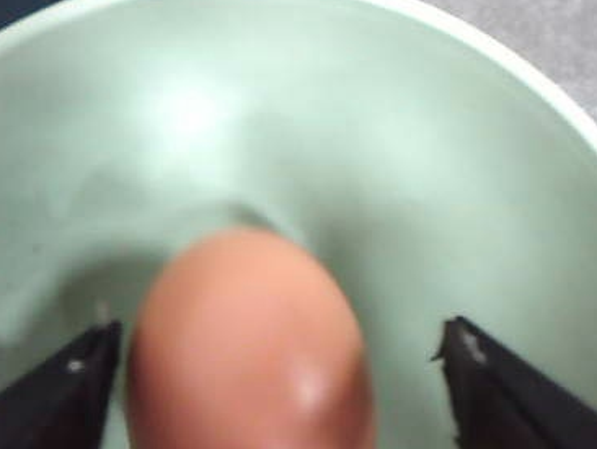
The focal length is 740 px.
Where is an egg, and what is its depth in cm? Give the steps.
Location: (252, 425)
Opposite edges: (126, 392), (371, 392)
Apparent span = 371 − 126 = 245 px
Actual span ≈ 4.1 cm
Depth = focal length × actual span / apparent span = 740 × 4.1 / 245 = 12.4 cm
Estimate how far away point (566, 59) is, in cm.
20.8
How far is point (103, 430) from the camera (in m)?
0.117
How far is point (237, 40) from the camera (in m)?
0.134
